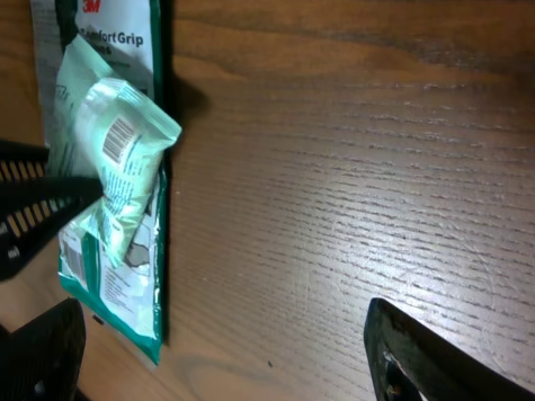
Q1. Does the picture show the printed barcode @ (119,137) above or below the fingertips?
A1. Above

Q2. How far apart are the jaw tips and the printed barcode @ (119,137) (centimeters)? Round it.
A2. Roughly 13 centimeters

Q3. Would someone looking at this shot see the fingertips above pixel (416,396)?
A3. Yes

